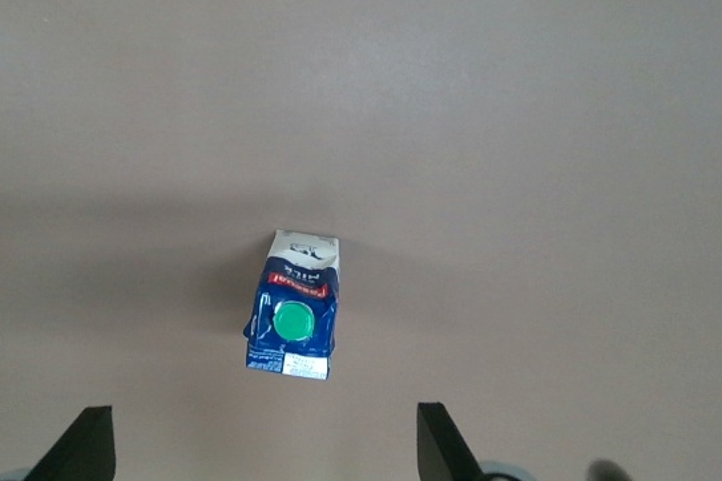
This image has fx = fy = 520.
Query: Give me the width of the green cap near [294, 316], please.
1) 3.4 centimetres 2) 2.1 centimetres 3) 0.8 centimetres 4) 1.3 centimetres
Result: 1
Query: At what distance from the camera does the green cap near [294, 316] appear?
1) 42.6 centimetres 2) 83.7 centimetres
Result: 1
